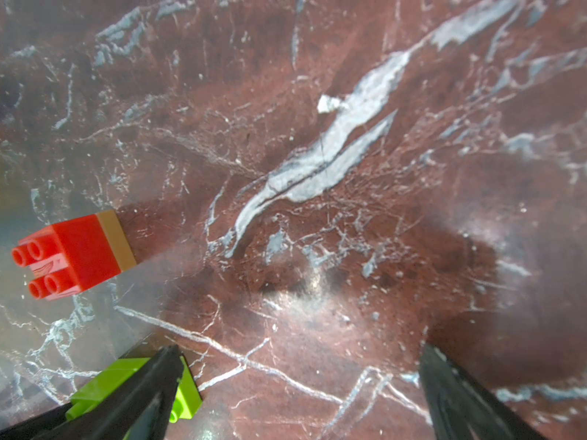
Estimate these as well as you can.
**Question:** Would you say the green lego at 189,394 is less than 0.071 metres from the gripper's fingertips? True or false?
**Answer:** False

